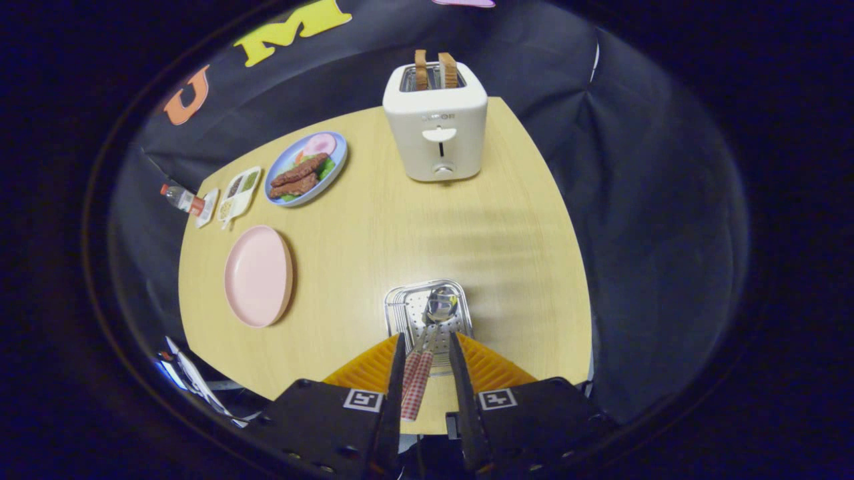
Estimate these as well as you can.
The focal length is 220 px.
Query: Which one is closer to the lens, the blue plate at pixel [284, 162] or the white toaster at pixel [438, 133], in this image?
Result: The white toaster
